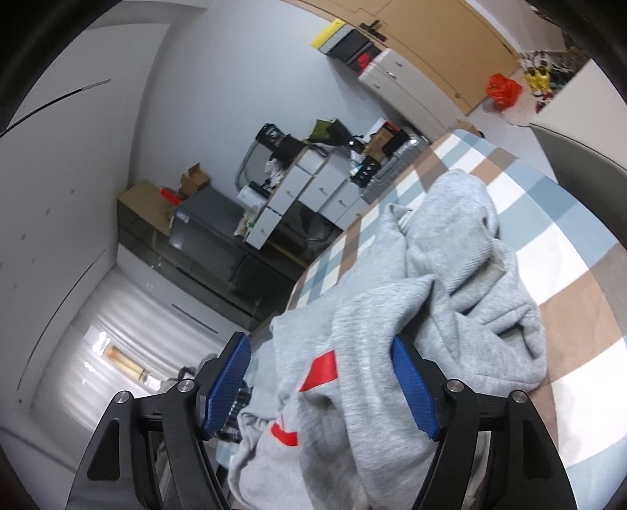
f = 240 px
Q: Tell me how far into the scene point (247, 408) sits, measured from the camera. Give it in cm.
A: 36.3 centimetres
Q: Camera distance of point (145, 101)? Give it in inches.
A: 54.7 inches
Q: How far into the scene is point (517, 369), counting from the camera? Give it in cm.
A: 10.1 centimetres
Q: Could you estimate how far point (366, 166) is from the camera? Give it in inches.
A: 41.2 inches
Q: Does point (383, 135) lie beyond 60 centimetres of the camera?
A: yes
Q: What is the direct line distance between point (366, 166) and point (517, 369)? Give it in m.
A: 1.097 metres
